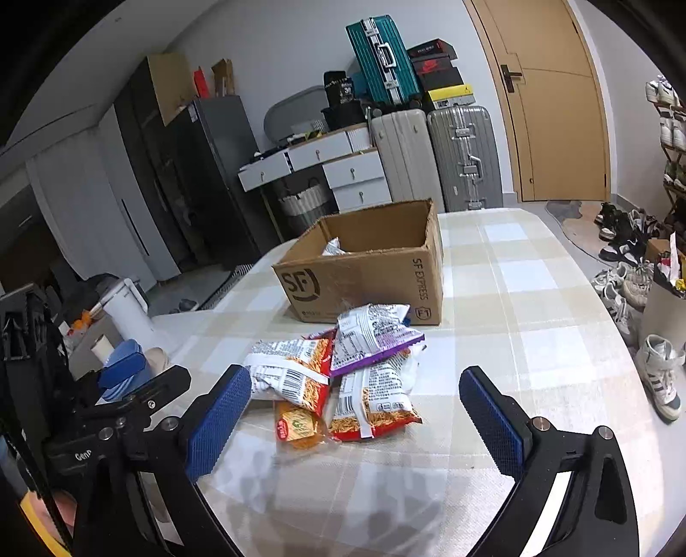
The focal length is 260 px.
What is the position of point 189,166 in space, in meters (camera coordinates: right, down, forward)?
(-1.455, -1.145, 1.766)

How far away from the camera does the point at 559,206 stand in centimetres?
168.9

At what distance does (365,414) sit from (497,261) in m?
0.335

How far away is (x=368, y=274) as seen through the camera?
30.4 cm

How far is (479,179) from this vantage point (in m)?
1.360

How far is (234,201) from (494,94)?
229.7 cm

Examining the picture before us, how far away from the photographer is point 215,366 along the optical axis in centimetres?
37.3

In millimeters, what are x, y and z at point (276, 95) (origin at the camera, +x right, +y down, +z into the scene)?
(-690, -1771, 1736)

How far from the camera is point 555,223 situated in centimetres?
148.7

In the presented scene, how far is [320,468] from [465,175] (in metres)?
1.623

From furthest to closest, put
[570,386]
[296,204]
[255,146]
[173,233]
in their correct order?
[173,233] > [255,146] > [296,204] > [570,386]

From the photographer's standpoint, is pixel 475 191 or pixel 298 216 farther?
pixel 298 216

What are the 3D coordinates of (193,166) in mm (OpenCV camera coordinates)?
(-1401, -1125, 1760)

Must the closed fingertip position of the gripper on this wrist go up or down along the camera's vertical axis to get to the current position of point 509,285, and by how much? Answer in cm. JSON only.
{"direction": "up", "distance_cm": 5.2}

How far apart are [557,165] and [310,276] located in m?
2.591

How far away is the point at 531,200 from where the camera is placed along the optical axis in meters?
1.895

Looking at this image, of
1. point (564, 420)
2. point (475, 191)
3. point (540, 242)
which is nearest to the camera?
point (564, 420)

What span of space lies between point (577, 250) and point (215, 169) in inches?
104.47

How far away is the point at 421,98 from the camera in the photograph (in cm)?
124.4

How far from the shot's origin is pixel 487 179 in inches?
52.95

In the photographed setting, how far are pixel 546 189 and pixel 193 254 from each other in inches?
144.17

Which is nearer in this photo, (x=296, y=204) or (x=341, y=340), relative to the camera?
(x=341, y=340)

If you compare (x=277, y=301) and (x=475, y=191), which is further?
(x=475, y=191)

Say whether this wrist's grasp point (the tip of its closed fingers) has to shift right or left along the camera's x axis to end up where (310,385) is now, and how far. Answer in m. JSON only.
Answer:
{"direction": "left", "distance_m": 0.043}

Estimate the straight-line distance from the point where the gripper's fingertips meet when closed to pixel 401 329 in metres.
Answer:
0.110

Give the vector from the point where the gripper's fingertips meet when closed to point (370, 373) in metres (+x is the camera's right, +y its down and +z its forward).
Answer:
(0.013, 0.033, 0.103)

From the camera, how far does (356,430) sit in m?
0.214
